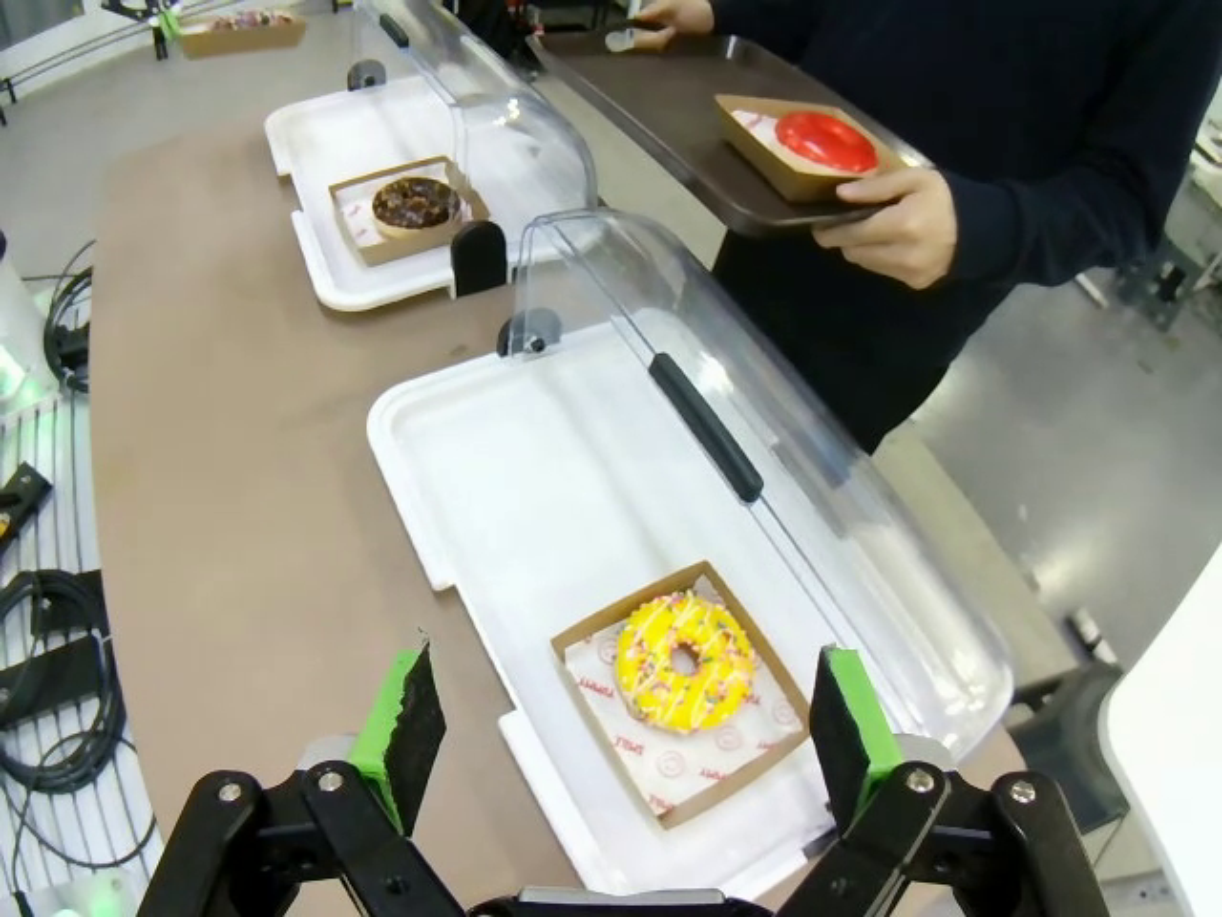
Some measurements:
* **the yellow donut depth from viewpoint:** 42.6 cm
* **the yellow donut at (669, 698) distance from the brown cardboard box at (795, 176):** 34.4 cm
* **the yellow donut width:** 9.4 cm
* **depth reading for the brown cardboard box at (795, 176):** 40.5 cm
